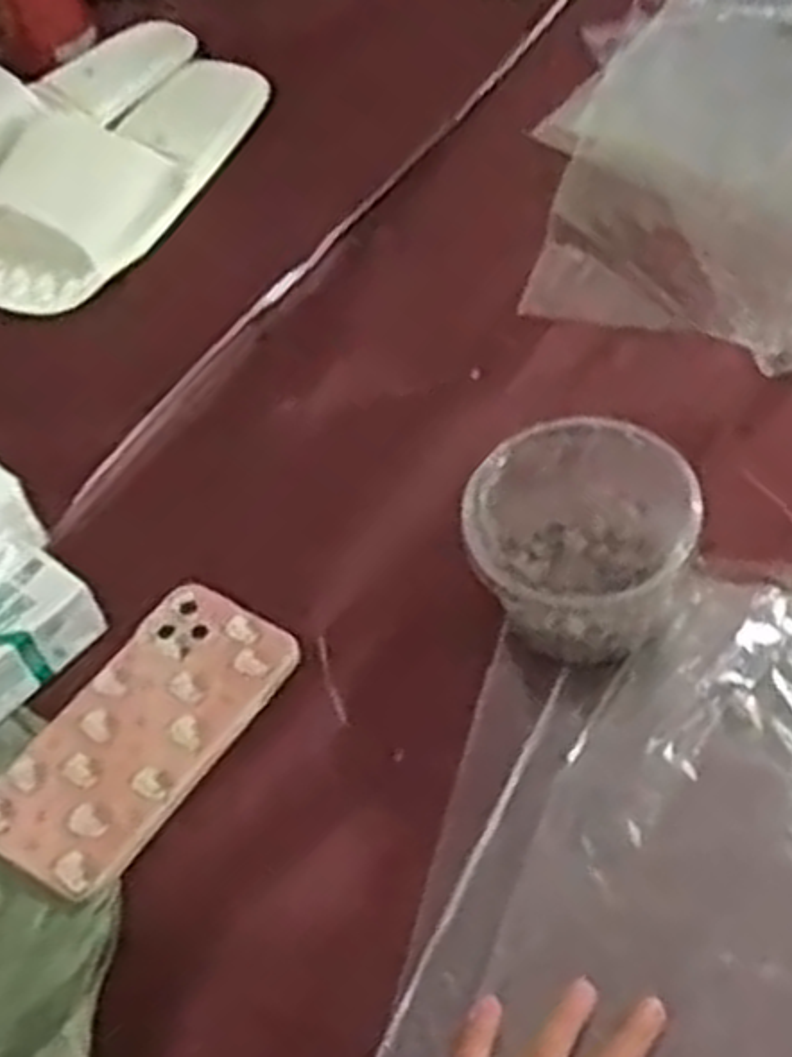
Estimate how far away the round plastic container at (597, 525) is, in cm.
68.1
